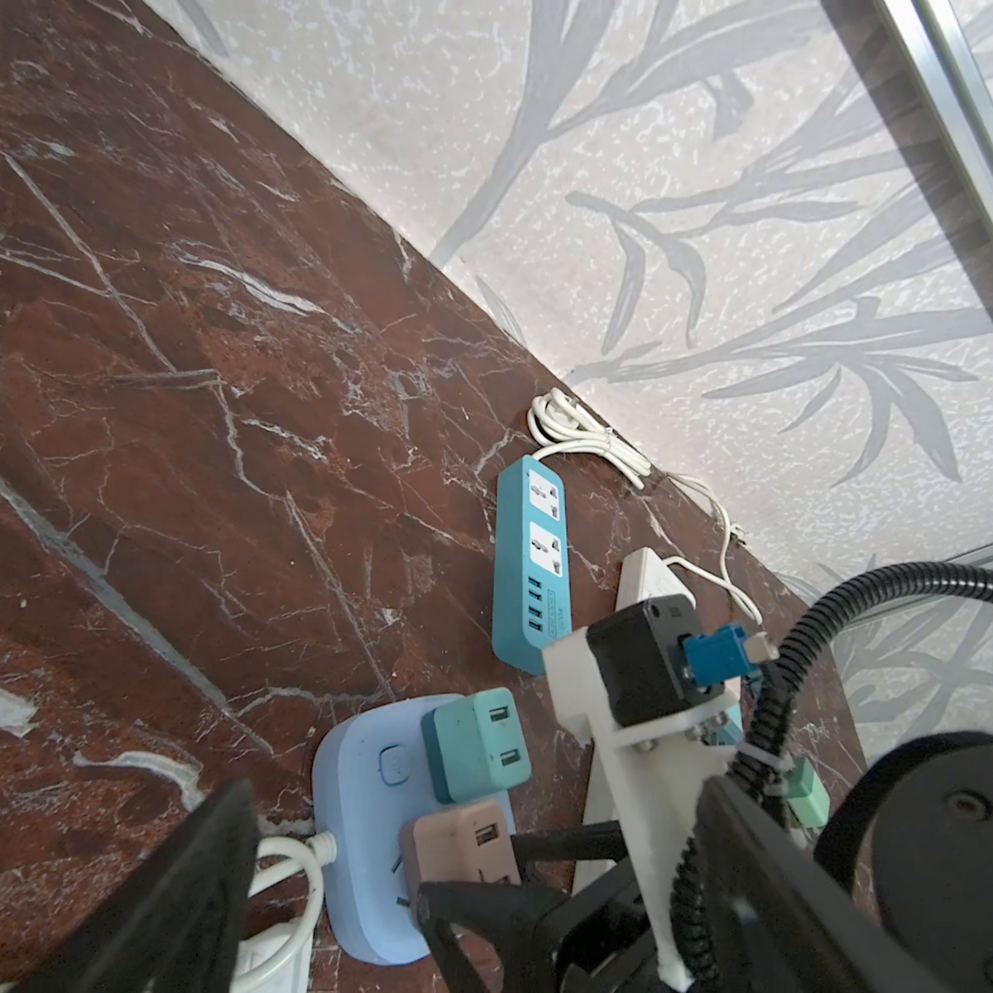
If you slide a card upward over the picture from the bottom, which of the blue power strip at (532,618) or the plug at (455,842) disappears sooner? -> the plug
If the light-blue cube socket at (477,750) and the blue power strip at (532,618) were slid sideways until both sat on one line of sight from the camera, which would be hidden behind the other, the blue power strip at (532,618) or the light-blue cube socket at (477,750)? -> the blue power strip
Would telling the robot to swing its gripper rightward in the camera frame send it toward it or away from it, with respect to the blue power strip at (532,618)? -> toward it
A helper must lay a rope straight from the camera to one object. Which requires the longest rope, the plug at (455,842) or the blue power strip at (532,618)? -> the blue power strip
